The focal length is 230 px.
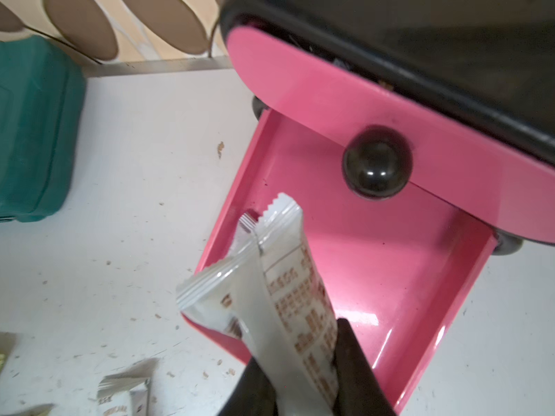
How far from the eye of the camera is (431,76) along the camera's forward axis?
0.248ft

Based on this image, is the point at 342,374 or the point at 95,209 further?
the point at 95,209

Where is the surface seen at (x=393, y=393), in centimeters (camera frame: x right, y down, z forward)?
(8.2, 12.3, 15.9)

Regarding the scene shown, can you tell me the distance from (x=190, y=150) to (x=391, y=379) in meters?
0.297

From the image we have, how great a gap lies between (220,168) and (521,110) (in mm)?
264

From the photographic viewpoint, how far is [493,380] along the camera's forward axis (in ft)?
0.658

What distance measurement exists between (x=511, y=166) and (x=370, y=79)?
0.060 meters

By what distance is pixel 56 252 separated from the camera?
0.292 m

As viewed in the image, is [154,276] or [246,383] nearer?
[246,383]

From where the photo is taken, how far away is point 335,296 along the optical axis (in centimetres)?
18.9

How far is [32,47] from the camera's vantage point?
0.289 metres

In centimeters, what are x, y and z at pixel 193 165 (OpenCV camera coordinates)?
(-10.0, -4.8, 29.3)

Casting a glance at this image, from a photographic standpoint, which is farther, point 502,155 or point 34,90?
point 34,90

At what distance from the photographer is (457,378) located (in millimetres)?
206

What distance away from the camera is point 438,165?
0.320 ft

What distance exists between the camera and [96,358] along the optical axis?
260 millimetres

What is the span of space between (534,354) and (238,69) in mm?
339

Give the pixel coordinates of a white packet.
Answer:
(289, 288)
